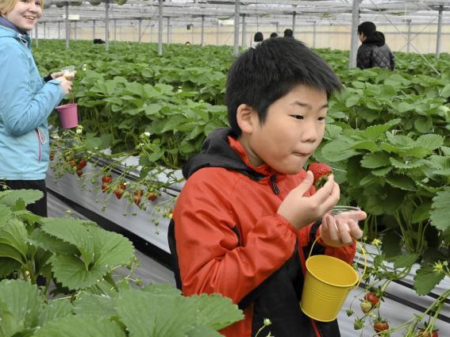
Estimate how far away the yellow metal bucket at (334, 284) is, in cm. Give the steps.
Edge pixels: (342, 260), (308, 317)
Actual span ≈ 15.8 cm
Apparent span = √((342 - 308)² + (317 - 260)²) = 66 px
Focal length ≈ 620 px
Distance = focal length × actual span / apparent span = 620 × 15.8 / 66 = 148.4 cm
